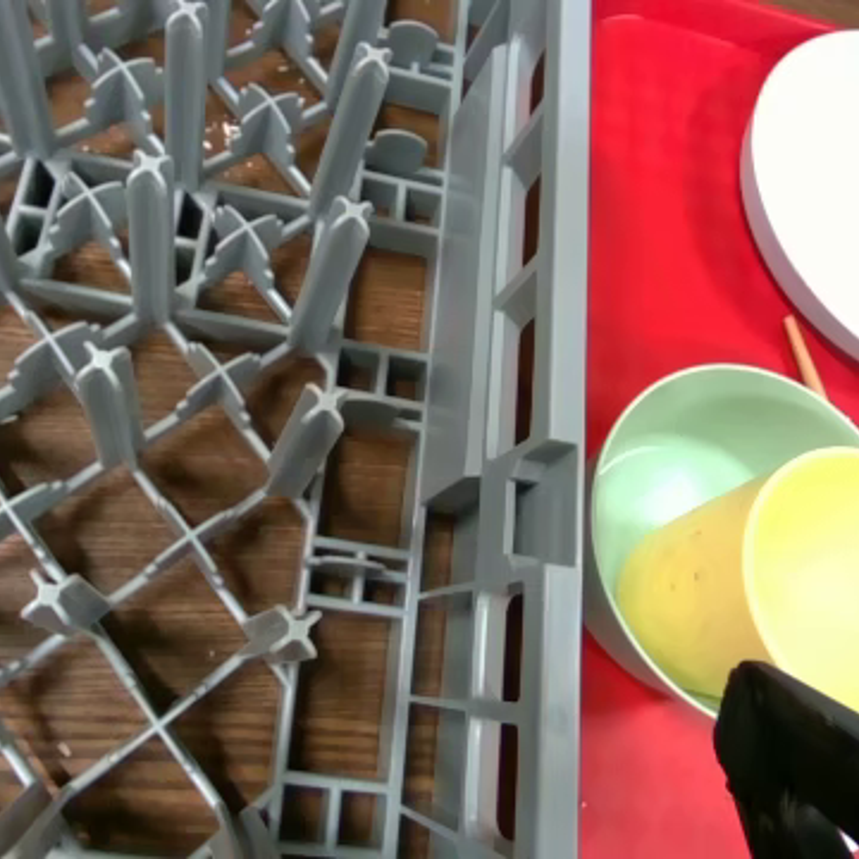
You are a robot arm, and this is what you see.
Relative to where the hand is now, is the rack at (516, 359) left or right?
Hmm, right.
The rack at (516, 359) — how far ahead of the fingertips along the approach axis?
Still 14.8cm.
